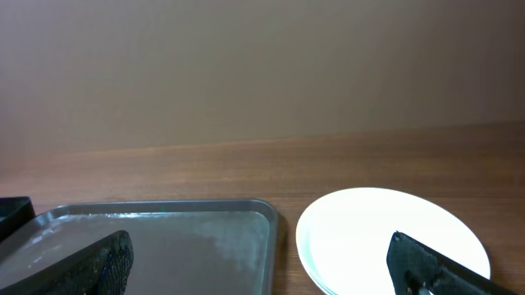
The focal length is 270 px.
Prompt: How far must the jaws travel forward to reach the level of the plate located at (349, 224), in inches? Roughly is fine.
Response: 8 inches

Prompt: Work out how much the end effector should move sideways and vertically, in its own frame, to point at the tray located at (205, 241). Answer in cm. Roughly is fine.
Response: 7 centimeters left, then 19 centimeters down

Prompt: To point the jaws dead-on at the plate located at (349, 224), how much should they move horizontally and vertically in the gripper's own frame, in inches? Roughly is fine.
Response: 4 inches right, then 6 inches down

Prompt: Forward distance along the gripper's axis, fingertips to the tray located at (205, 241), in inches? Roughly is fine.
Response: 8 inches

